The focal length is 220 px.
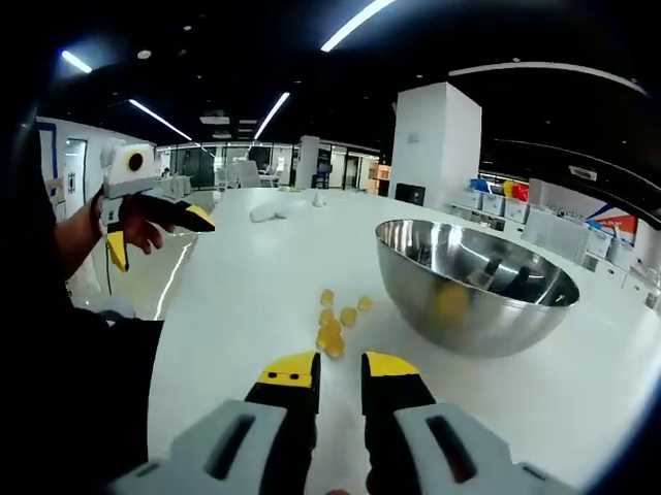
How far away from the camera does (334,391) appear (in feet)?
0.407

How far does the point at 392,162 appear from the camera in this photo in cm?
335.3

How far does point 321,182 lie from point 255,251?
631.2 centimetres

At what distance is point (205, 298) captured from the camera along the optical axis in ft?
0.662

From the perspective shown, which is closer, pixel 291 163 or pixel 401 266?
pixel 401 266

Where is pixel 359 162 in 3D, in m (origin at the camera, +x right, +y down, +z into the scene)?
(0.552, -2.474, 5.890)

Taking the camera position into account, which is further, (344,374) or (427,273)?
(344,374)

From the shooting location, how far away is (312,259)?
0.343 metres

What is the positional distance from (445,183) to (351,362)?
3.044 meters

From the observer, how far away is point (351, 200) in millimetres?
1161

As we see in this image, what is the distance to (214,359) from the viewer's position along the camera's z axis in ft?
0.428

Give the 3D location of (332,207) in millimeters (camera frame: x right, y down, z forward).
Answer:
(-34, -163, 860)

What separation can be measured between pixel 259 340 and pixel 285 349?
2.4 centimetres

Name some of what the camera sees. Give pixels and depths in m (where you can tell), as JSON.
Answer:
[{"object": "bowl", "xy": [475, 284]}, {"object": "candies", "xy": [329, 339], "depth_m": 0.174}]

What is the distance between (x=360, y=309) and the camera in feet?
0.732

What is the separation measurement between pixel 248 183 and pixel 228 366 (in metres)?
2.213

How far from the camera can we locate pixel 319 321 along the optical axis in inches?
7.81

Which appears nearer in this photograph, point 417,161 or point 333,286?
point 333,286
